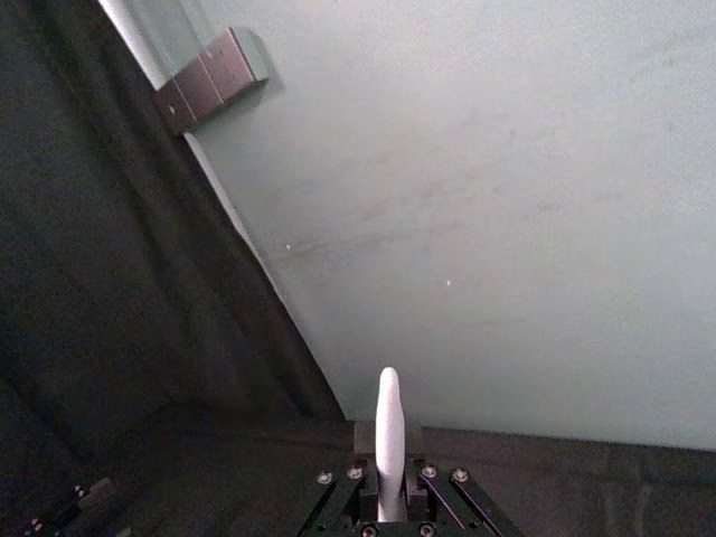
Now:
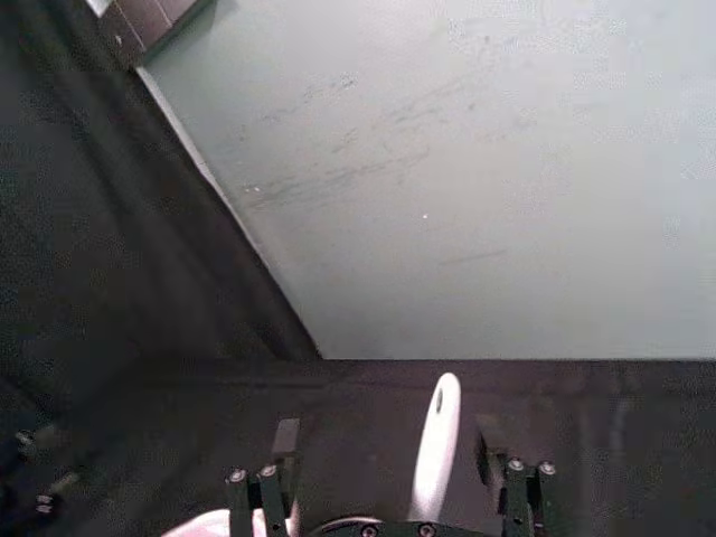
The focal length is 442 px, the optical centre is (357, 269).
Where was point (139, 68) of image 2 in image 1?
[187, 135]
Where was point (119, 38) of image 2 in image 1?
[172, 109]
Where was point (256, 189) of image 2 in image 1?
[287, 247]
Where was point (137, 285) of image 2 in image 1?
[168, 333]
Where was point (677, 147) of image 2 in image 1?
[686, 236]
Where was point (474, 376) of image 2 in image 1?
[503, 450]
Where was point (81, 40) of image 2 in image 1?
[138, 110]
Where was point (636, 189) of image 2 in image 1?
[648, 271]
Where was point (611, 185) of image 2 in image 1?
[625, 265]
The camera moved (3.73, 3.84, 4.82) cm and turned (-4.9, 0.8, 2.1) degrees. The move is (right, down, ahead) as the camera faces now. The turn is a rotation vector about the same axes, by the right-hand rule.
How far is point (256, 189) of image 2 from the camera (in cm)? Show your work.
Match in image 1: (287, 247)
Lens distortion: small
Without the rotation = (287, 247) rotated by (4.9, -0.8, -2.1) degrees = (279, 211)
Shift in x = 279 - 256 = 23 px
Pixels from centre = 279 - 357 = -78 px
Depth = (focal length * move right - pixels from centre * move ahead) / shift = (442 * 3.73 - (-78) * 4.82) / 23 = (1648.66 - (-375.96)) / 23 = 2024.62 / 23 = 88.0 cm
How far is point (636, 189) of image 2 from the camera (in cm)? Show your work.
Match in image 1: (648, 271)
Lens distortion: small
Without the rotation = (648, 271) rotated by (4.9, -0.8, -2.1) degrees = (640, 223)
Shift in y = 223 - 189 = 34 px
Pixels from centre = 223 - 269 = -46 px
Depth = (focal length * move down - pixels from centre * move ahead) / shift = (442 * 3.84 - (-46) * 4.82) / 34 = (1697.28 - (-221.72)) / 34 = 1919 / 34 = 56.4 cm
